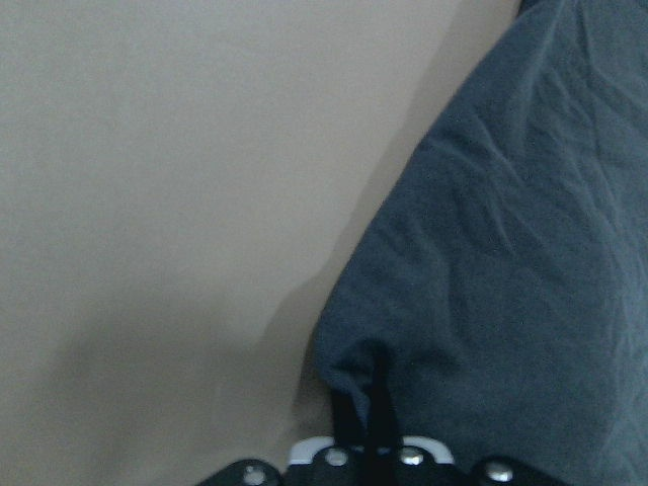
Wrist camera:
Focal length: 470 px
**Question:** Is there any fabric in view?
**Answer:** Yes, there is a piece of dark blue-grey fabric.

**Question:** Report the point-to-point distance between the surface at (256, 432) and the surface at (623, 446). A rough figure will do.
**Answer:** 18 centimeters

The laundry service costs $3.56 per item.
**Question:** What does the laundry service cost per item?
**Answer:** It costs $3.56 per item.

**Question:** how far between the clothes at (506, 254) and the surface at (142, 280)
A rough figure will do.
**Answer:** 15 centimeters

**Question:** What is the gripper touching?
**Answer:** The gripper appears to be touching the edge of the dark blue-grey cloth.

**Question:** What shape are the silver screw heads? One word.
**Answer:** Round

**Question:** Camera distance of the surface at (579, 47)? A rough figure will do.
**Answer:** 23 centimeters

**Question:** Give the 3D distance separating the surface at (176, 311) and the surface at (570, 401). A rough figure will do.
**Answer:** 17 centimeters

